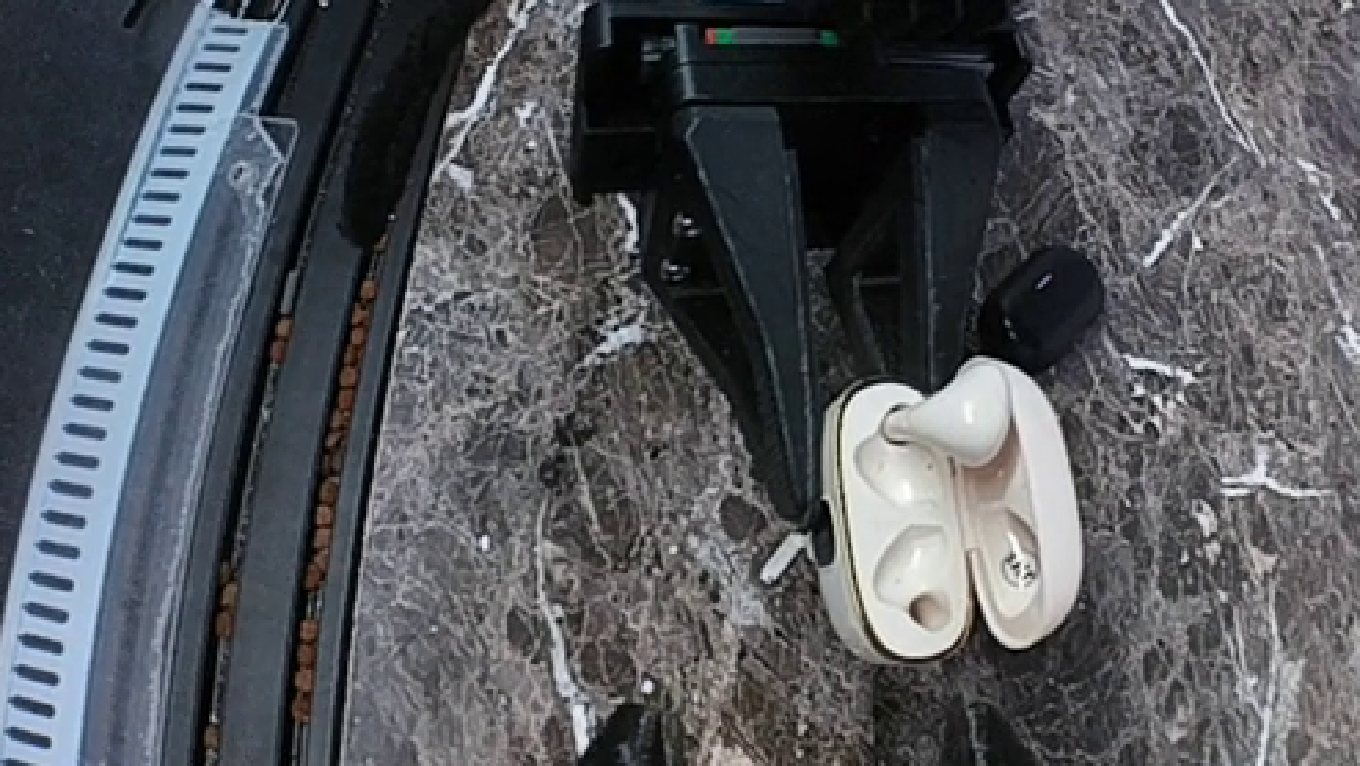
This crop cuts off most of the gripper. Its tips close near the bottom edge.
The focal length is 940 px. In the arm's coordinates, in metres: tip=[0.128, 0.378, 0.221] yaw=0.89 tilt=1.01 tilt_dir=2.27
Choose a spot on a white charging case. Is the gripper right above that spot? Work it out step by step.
White charging case: at (986, 538)
Going straight down, the gripper lands at: (614, 761)
Error right in the picture ≈ 0.048 m
Error up in the picture ≈ 0.039 m
Picture right, in the arm's axes = (cos(yaw), sin(yaw)) = (cos(0.89), sin(0.89)) = (0.629, 0.777)
Picture up, in the arm's axes = (-sin(yaw), cos(yaw)) = (-0.777, 0.629)
Move = error right × picture right + error up × picture up = 0.048 × (0.629, 0.777) + 0.039 × (-0.777, 0.629) = (0.000, 0.062) m
Goal = tip + move = (0.128, 0.378) + (0.000, 0.062) = (0.128, 0.440) m
Distance to move = √(0.000² + 0.062²) = 0.062 m
Lined up (within 0.02 m)? 0.062 ≥ 0.02, so no
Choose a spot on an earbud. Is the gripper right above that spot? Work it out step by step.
Earbud: at (964, 422)
Going straight down, the gripper lands at: (614, 761)
Error right in the picture ≈ 0.037 m
Error up in the picture ≈ 0.054 m
Picture right, in the arm's axes = (cos(yaw), sin(yaw)) = (cos(0.89), sin(0.89)) = (0.629, 0.777)
Picture up, in the arm's axes = (-sin(yaw), cos(yaw)) = (-0.777, 0.629)
Move = error right × picture right + error up × picture up = 0.037 × (0.629, 0.777) + 0.054 × (-0.777, 0.629) = (-0.019, 0.063) m
Goal = tip + move = (0.128, 0.378) + (-0.019, 0.063) = (0.109, 0.441) m
Distance to move = √((-0.019)² + 0.063²) = 0.066 m
Lined up (within 0.02 m)? 0.066 ≥ 0.02, so no
